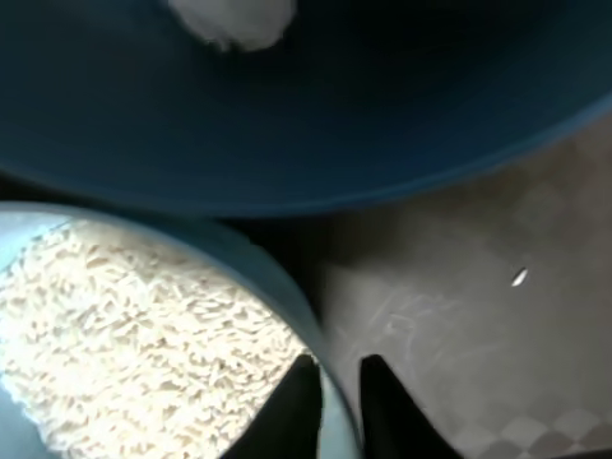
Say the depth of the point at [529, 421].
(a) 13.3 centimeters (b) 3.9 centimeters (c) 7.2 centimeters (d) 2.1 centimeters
a
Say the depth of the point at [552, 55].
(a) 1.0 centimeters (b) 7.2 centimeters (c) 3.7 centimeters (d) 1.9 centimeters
b
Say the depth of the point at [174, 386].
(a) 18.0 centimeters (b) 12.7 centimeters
b
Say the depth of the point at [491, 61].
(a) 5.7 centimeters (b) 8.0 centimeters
b
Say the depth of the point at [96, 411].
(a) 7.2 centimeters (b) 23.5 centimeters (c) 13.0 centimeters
c
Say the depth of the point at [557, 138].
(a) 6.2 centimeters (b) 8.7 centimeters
a
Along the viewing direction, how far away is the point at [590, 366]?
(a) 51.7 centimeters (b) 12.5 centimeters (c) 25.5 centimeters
b
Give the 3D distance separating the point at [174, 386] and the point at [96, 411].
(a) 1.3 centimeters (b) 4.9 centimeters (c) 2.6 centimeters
c
